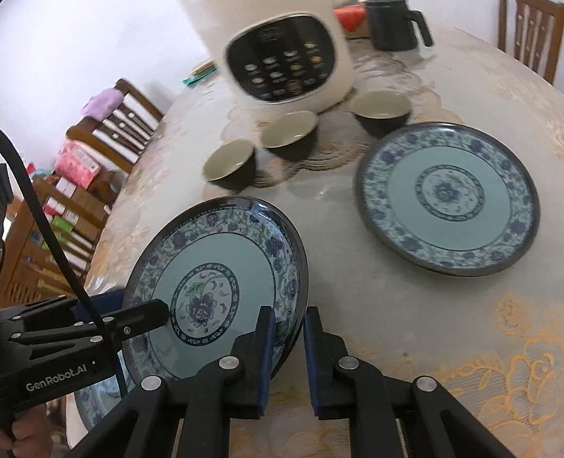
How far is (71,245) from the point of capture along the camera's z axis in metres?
1.243

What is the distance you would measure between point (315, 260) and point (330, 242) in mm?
18

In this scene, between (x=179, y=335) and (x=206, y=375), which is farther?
(x=179, y=335)

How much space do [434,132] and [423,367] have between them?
19.2 cm

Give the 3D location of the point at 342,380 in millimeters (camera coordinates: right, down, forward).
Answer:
(19, 47, 67)

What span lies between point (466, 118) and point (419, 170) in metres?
0.113

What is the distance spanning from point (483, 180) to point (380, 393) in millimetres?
183

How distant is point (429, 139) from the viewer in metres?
0.191

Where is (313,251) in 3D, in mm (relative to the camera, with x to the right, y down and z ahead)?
(24, 16, 187)

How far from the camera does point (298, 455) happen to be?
108 mm

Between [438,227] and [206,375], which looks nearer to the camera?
[206,375]

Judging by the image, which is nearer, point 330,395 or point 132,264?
point 330,395

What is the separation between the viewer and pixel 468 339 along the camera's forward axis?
10.9 cm

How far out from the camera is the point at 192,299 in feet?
0.510

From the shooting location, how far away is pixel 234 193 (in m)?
0.263

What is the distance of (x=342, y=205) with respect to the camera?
0.655 ft

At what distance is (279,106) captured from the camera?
26.7 centimetres
